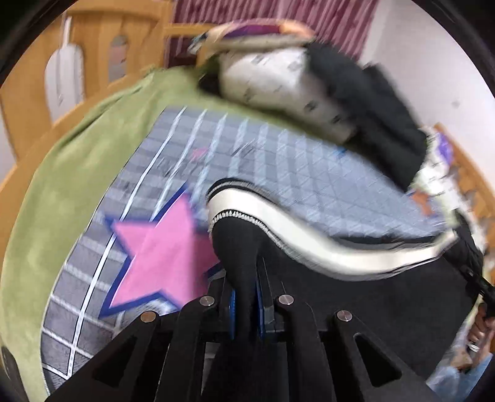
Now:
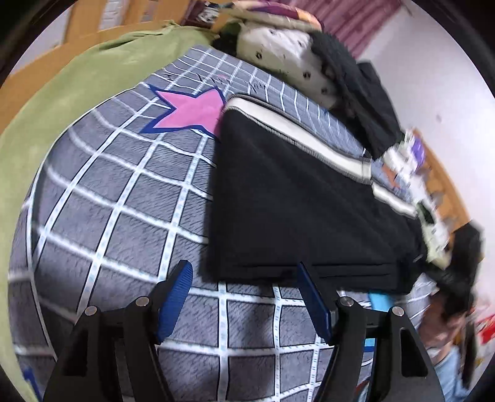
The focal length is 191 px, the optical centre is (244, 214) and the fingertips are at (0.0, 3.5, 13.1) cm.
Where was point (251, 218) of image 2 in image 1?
out of view
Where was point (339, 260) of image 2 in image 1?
out of view
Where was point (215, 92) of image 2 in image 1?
[180, 205]
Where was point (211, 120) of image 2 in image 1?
[176, 265]
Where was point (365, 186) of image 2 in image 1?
[392, 278]
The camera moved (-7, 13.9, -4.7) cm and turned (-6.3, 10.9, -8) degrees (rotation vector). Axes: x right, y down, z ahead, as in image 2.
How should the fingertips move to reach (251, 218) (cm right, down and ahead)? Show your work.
Same point in image 1: out of view, so can't triangulate
Depth ≈ 13.7 cm
Right of the camera = (x - centre x) * depth / focal length = (251 - 244) * 13.7 / 191 = 0.5 cm
Down from the camera = (y - centre y) * depth / focal length = (218 - 214) * 13.7 / 191 = 0.3 cm
From the fingertips = (right, down, depth) - fingertips = (0.5, 0.3, 13.7) - (0.0, 3.5, 13.1) = (0.5, -3.2, 0.6) cm
Between the fingers? no
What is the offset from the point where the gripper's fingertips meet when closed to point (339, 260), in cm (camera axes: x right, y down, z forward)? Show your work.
Same point in image 1: out of view, so can't triangulate
Depth ≈ 15.5 cm
Right of the camera ≈ 8.7 cm
Down from the camera ≈ 4.1 cm
From the fingertips = (right, down, depth) - fingertips = (8.7, 4.1, 15.5) - (0.0, 3.5, 13.1) = (8.7, 0.6, 2.4) cm
Between the fingers? no
